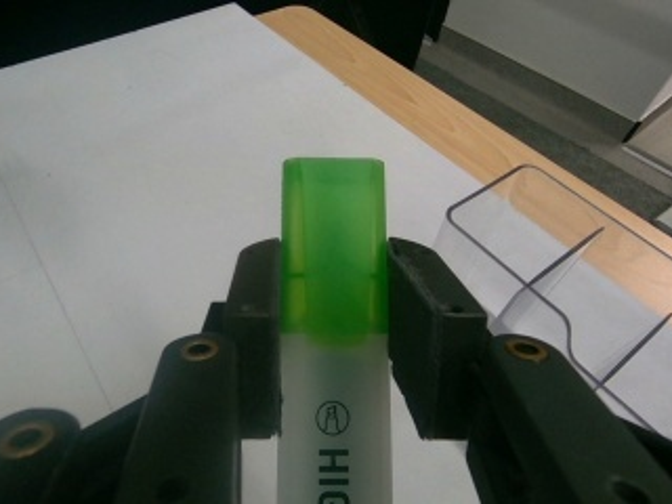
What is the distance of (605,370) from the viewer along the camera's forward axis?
11.06 inches

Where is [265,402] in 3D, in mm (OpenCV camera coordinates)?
(-12, 24, 73)

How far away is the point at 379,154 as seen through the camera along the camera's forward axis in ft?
1.23

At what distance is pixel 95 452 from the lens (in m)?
0.06

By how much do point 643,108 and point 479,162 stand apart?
4.516 feet

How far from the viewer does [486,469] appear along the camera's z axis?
0.227ft

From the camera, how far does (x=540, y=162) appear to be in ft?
1.38

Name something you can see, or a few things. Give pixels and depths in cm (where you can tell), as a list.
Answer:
- green-capped translucent highlighter pen (332, 284): 9.1 cm
- clear plastic divided organiser tray (574, 284)

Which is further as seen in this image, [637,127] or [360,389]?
[637,127]

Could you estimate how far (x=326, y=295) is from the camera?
0.295 ft

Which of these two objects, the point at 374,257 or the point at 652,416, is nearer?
the point at 374,257

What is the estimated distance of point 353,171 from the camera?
9.5 centimetres

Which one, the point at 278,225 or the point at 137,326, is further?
the point at 278,225

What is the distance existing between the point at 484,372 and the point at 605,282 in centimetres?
29.8

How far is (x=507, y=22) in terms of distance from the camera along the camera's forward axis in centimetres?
163.7

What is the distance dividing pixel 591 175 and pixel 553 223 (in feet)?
4.53

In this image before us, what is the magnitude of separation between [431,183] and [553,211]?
0.13 meters

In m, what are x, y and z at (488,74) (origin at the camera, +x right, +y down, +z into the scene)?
(0.558, -0.658, 1.744)
